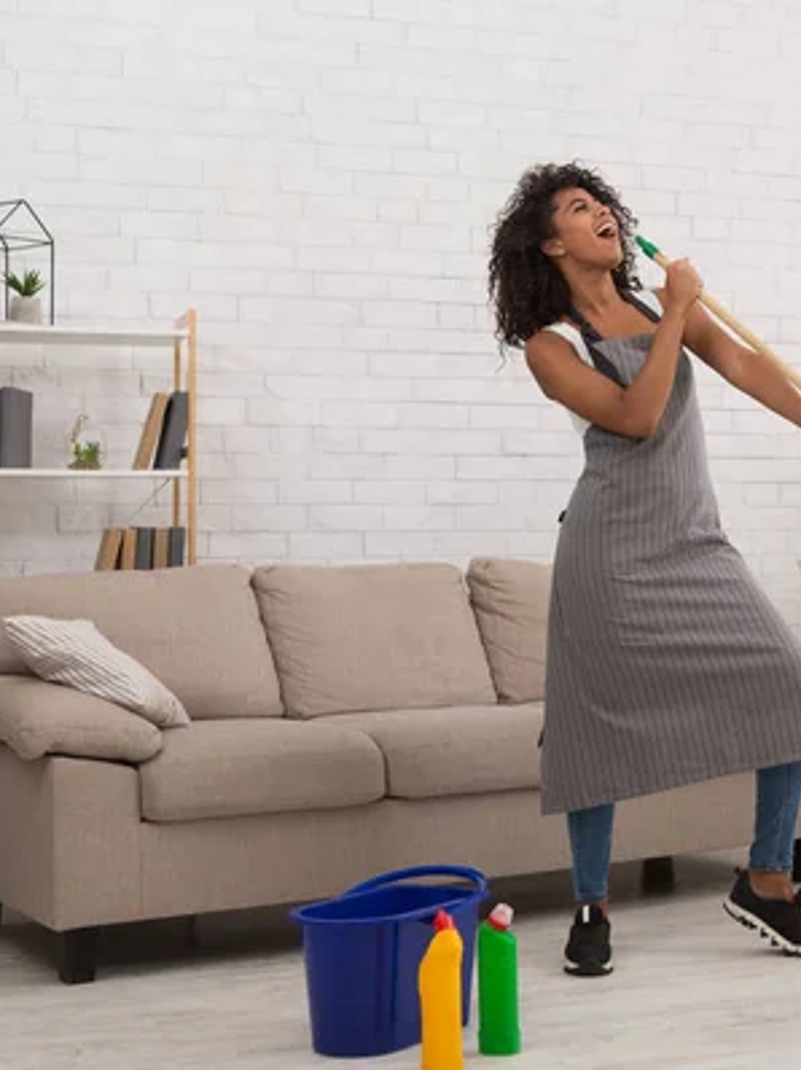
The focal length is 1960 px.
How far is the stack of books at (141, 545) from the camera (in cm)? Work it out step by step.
Opposite edges: (97, 550), (188, 547)
Real size: about 22.1 cm
Apparent size = sqrt((188 - 97)^2 + (550 - 547)^2) = 91 px
Distance from the camera = focal length * real size / apparent size = 1960 * 22.1 / 91 = 476.0 cm
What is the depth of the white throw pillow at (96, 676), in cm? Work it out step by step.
Opposite edges: (2, 627), (181, 701)
Real size: about 38.4 cm
Apparent size = sqrt((181 - 2)^2 + (701 - 627)^2) = 194 px
Distance from the camera = focal length * real size / apparent size = 1960 * 38.4 / 194 = 388.0 cm
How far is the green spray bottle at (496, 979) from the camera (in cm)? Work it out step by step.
Opposite edges: (498, 903), (500, 1056)
Real size: about 24.3 cm
Apparent size = sqrt((500 - 498)^2 + (1056 - 903)^2) = 153 px
Distance from the camera = focal length * real size / apparent size = 1960 * 24.3 / 153 = 311.3 cm
